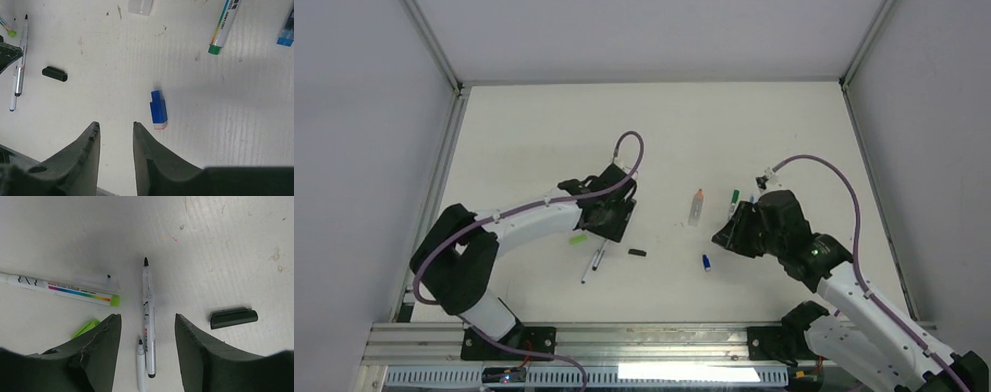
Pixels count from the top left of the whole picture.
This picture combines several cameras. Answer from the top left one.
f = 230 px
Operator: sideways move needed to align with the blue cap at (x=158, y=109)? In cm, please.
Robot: right by 4 centimeters
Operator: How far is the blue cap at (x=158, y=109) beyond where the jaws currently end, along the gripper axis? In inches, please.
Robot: about 2 inches
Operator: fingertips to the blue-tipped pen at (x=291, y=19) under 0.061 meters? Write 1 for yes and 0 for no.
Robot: 0
